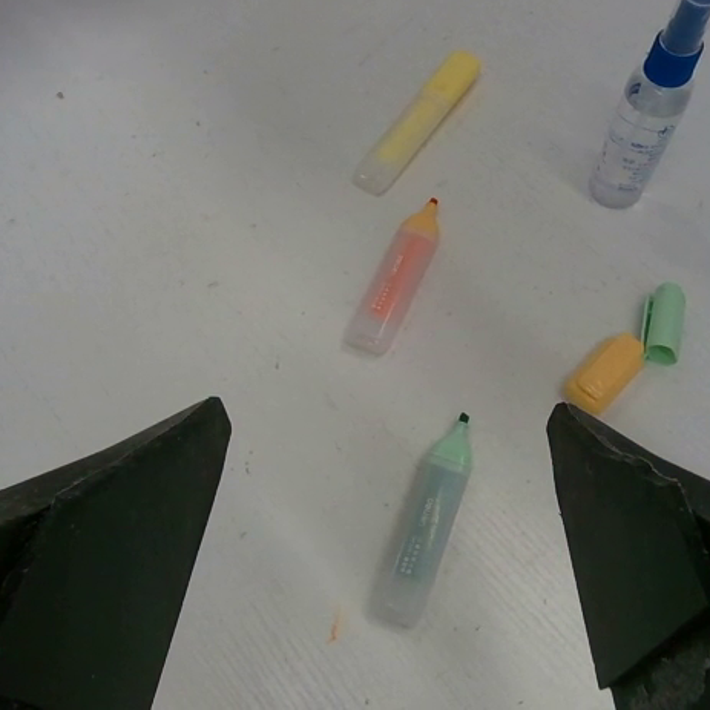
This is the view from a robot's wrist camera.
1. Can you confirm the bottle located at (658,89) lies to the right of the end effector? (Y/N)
Y
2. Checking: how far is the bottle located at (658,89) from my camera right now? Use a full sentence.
Along the camera's viewing axis, the bottle located at (658,89) is 28.4 centimetres out.
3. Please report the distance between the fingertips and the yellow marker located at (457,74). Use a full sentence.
Distance from the claw tips to the yellow marker located at (457,74) is estimated at 31.0 centimetres.
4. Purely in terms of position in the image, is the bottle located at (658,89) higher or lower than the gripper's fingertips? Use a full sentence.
In the image, the bottle located at (658,89) appears higher than the gripper's fingertips.
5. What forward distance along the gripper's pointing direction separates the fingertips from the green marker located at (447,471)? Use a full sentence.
The approach-axis offset between the TCP and the green marker located at (447,471) is 5.7 centimetres.
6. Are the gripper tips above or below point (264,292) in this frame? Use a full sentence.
In the frame, the gripper tips are below point (264,292).
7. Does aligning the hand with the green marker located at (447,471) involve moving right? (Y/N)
Y
